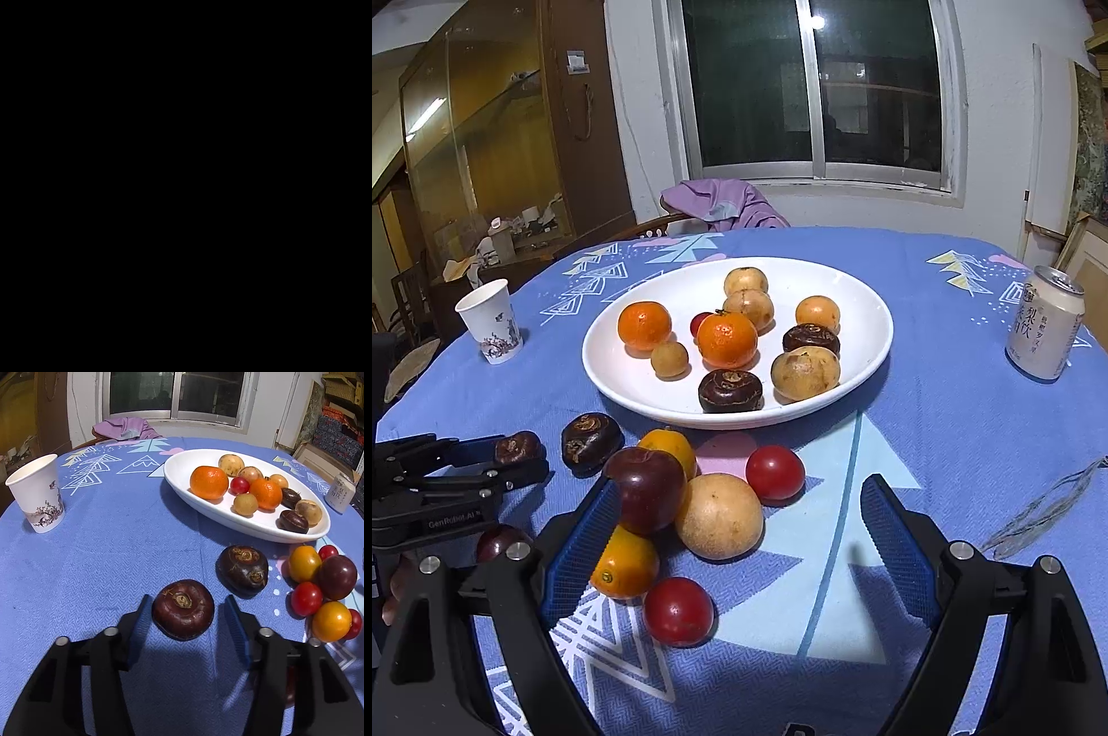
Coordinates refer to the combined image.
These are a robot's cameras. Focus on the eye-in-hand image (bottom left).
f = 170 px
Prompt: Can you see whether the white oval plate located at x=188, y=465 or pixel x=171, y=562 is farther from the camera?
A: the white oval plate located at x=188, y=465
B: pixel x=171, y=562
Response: A: the white oval plate located at x=188, y=465

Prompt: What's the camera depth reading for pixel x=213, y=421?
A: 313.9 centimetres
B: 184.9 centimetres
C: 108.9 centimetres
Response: C: 108.9 centimetres

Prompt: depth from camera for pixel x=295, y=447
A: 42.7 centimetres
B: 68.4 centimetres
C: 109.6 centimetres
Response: C: 109.6 centimetres

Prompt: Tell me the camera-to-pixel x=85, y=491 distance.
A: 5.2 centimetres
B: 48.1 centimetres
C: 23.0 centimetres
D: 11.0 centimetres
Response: C: 23.0 centimetres

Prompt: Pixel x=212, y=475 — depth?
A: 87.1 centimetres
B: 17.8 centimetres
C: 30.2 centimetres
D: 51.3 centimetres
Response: B: 17.8 centimetres

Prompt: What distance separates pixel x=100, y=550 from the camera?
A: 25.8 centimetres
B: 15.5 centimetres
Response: B: 15.5 centimetres

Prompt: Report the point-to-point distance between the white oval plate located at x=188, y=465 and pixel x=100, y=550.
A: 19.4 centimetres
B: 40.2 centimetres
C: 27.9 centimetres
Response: A: 19.4 centimetres

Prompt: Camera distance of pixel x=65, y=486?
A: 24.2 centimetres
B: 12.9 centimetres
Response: A: 24.2 centimetres

